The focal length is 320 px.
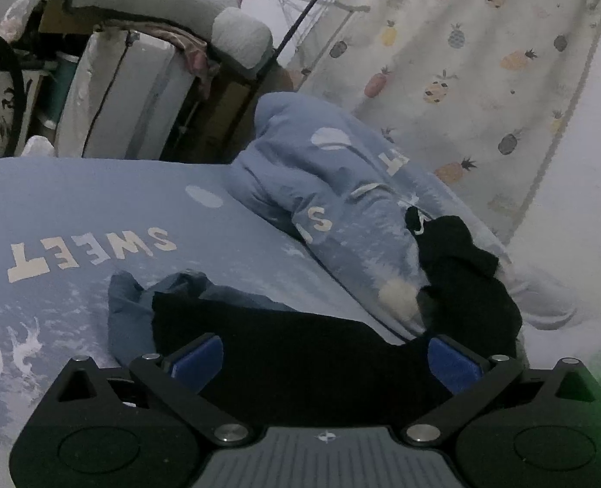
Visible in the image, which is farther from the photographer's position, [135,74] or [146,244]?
[135,74]

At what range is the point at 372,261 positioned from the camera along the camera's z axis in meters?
0.620

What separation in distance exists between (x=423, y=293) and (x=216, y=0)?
1077mm

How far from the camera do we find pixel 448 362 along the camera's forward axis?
0.360 feet

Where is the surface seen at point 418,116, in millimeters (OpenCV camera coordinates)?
(437, -491, 1104)

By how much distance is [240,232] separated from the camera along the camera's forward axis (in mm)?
648

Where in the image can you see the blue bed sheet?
(80, 225)

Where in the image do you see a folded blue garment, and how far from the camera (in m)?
(128, 308), 0.291 m

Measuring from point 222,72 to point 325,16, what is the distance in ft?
1.845

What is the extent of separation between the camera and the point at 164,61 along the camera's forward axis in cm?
82.4

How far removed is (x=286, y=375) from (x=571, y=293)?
3.060 feet

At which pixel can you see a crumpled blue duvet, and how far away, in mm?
[318,173], 720 mm

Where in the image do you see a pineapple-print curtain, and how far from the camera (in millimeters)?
(470, 74), 993 millimeters

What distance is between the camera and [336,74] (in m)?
1.212

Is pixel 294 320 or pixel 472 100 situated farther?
pixel 472 100

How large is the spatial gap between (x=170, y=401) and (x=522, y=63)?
1423mm

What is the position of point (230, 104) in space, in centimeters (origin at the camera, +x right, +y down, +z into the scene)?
(-28.5, -55.4, 118.2)

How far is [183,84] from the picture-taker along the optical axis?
955mm

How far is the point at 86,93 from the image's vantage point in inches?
31.52

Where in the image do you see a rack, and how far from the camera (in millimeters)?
(304, 14), 1095 millimeters

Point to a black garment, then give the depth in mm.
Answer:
[297, 355], 329 mm

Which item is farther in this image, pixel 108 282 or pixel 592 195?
pixel 592 195

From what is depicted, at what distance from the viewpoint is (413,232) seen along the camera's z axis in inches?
26.15
